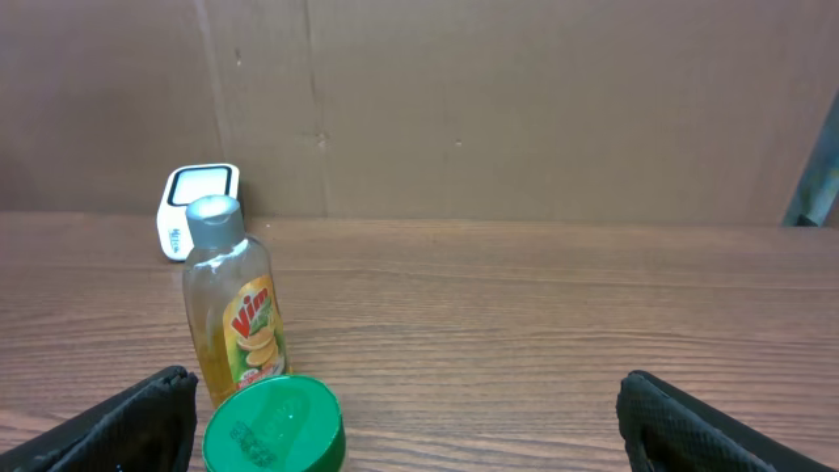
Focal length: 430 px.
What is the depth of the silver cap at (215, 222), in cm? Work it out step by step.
Physical span ≈ 3.2 cm
Opposite edges: (211, 195), (219, 247)
Apparent span = √((219 − 211)² + (247 − 195)²) = 53 px
Depth = focal length × physical span / apparent span = 430 × 3.2 / 53 = 26.0 cm
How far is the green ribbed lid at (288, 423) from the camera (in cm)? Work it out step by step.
Physical span ≈ 6.5 cm
Opposite edges: (210, 423), (341, 423)
Apparent span = 341 − 210 = 131 px
Depth = focal length × physical span / apparent span = 430 × 6.5 / 131 = 21.3 cm
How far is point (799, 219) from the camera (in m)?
0.593
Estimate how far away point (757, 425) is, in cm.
30.2
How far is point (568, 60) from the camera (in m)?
0.526
